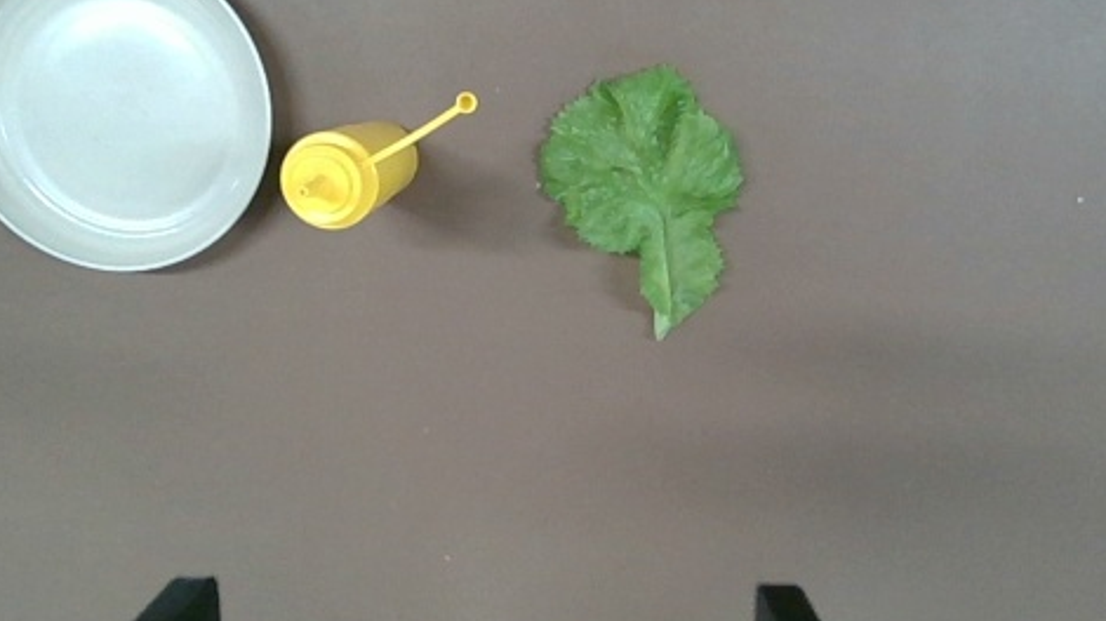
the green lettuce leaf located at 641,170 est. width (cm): 11.1
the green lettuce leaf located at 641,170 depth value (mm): 569
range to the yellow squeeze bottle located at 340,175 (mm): 428
